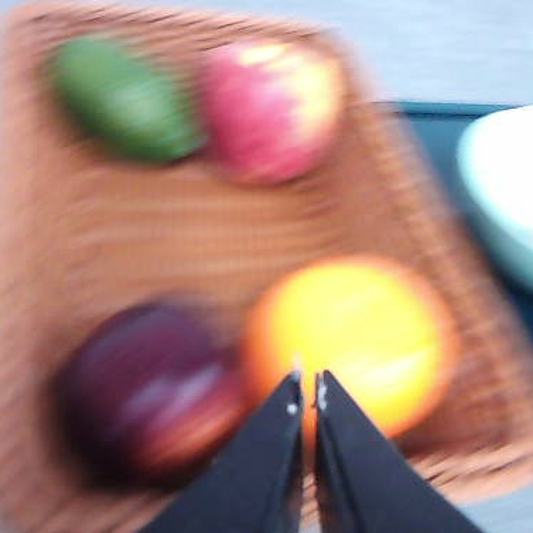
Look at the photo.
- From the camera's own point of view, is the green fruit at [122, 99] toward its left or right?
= left
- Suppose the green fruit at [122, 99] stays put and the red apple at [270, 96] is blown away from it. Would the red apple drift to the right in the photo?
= yes
